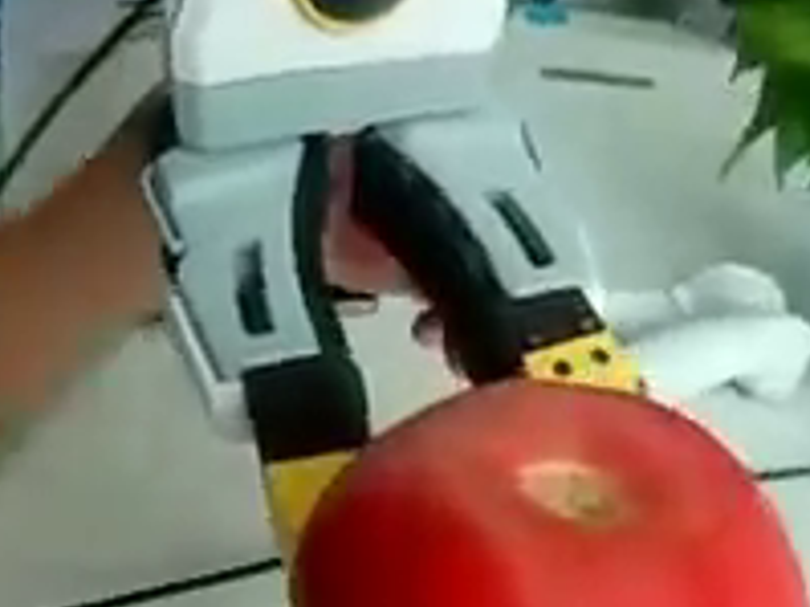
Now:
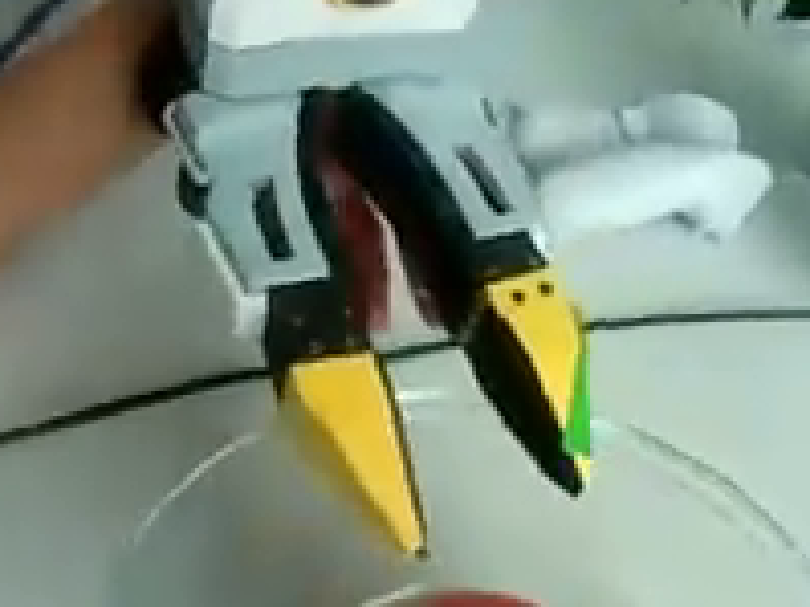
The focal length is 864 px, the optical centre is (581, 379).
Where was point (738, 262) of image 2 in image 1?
[797, 423]
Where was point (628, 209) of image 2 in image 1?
[689, 380]
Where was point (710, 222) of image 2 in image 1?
[765, 386]
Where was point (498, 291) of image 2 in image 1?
moved
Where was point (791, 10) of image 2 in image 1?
out of view
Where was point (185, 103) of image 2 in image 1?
moved
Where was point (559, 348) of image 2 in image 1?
moved
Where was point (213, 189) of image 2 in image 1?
moved
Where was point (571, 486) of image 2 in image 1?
out of view
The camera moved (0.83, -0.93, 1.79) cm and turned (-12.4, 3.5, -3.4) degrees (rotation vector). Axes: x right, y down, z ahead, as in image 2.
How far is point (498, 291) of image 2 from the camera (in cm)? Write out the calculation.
In image 1: it moved, so can't triangulate
Depth by eye ≈ 21.5 cm
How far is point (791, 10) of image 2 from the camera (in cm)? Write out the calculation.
In image 1: out of view, so can't triangulate
Depth by eye ≈ 47.8 cm
